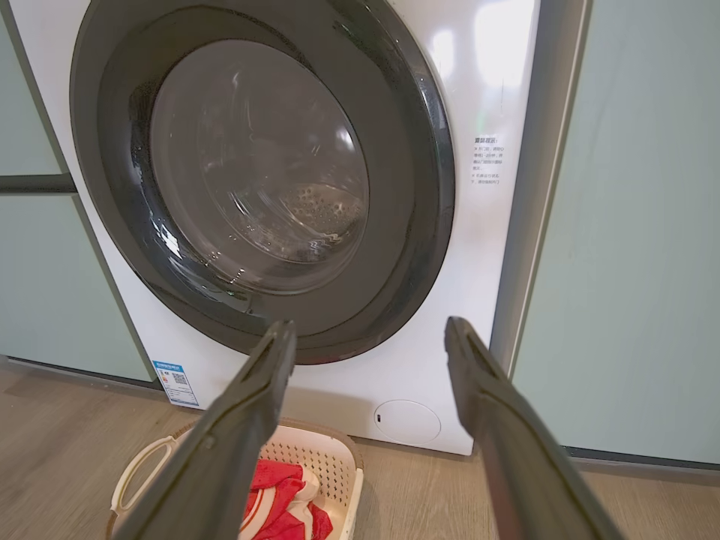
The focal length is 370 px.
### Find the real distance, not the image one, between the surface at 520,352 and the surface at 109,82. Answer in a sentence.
The surface at 520,352 and the surface at 109,82 are 24.0 inches apart.

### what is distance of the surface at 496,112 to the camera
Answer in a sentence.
The z-distance from the camera to the surface at 496,112 is 14.1 inches.

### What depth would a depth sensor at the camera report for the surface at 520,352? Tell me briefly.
The surface at 520,352 sits 19.6 inches from the camera.

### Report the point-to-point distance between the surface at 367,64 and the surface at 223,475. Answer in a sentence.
The actual distance between the surface at 367,64 and the surface at 223,475 is close to 13.9 inches.

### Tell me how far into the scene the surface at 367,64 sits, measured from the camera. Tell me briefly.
The scene depth at the surface at 367,64 is 13.2 inches.

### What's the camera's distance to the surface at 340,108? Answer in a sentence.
As far as I can tell, the surface at 340,108 is 15.3 inches from the camera.

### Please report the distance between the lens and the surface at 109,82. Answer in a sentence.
The z-distance from the camera to the surface at 109,82 is 16.2 inches.

